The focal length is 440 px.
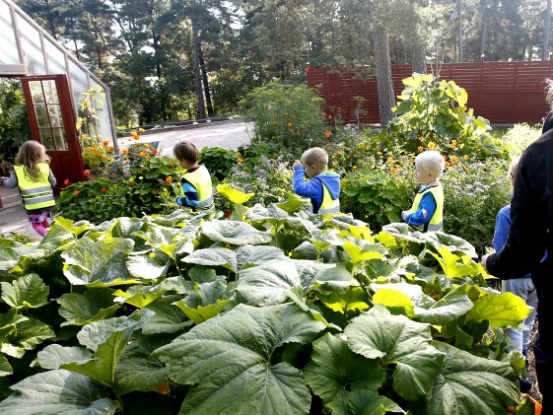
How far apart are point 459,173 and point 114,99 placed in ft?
99.5

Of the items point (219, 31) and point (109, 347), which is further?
point (219, 31)

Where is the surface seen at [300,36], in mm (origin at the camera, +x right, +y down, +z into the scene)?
(848, -5795, 14902)

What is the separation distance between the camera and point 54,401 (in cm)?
101

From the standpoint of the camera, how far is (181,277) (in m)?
1.43

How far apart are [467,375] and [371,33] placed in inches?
423

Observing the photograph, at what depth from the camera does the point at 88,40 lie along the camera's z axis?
111ft

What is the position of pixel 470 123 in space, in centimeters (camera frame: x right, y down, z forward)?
(303, -131, 648)

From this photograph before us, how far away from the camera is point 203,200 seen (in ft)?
14.7

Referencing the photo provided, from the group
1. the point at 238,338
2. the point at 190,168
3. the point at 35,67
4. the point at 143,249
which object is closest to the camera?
the point at 238,338

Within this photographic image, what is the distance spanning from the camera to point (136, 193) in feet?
18.9

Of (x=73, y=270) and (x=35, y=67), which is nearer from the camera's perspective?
(x=73, y=270)

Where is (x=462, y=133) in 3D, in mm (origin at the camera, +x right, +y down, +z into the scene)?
(2808, -1114, 6273)

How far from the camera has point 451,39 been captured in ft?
127

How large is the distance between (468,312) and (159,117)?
3493cm

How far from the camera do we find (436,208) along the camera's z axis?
3.16m

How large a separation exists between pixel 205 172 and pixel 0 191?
307 inches

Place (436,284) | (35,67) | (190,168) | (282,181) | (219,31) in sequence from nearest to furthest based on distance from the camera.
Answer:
(436,284) → (190,168) → (282,181) → (35,67) → (219,31)

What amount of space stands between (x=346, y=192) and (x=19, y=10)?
7647 mm

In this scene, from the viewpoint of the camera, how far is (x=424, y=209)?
3140 millimetres

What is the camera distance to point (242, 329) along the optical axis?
3.24 ft

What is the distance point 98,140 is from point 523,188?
9552 millimetres

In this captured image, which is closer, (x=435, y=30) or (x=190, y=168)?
(x=190, y=168)
